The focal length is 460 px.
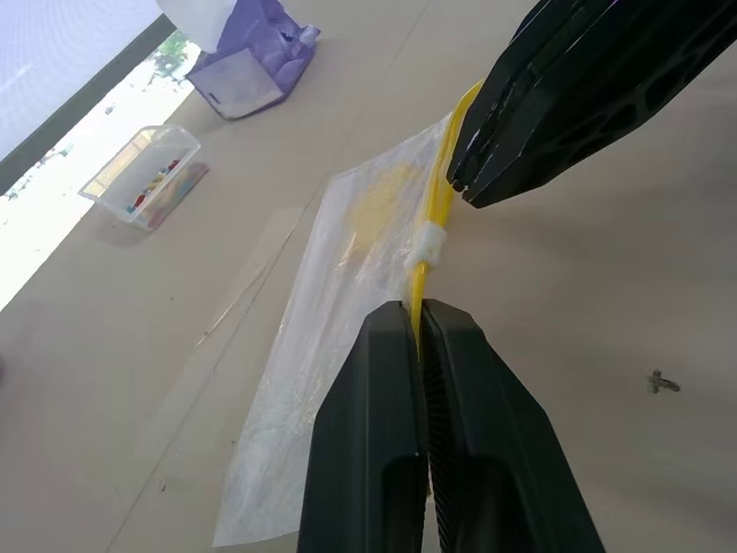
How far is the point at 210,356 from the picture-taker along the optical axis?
250 millimetres

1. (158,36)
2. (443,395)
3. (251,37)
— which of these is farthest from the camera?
(158,36)

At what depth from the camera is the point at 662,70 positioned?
0.298 feet

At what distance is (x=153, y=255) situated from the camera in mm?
362

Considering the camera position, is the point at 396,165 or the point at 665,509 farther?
the point at 396,165

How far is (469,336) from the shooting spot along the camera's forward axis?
0.250 feet

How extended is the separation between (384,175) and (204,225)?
0.162m

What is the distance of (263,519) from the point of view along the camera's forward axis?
173 mm

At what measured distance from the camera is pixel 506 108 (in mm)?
101

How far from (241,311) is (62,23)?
0.642m

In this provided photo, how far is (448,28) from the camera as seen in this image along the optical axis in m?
0.351

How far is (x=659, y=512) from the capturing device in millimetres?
121

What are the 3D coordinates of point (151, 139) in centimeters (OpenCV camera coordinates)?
(-21.2, -13.5, 43.8)

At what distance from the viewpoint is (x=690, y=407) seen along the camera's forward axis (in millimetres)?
132

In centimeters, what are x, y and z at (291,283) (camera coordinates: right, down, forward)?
(-4.3, 0.3, 25.3)

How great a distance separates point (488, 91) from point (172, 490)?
0.681ft

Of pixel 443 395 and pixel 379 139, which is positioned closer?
pixel 443 395

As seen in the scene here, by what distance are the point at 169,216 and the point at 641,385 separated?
372 millimetres

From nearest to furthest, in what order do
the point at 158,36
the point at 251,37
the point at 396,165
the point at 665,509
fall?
the point at 665,509, the point at 396,165, the point at 251,37, the point at 158,36

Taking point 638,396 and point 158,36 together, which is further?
point 158,36

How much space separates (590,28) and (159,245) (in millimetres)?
352

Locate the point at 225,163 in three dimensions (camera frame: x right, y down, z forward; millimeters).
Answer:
(-130, -104, 406)

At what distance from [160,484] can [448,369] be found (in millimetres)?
196
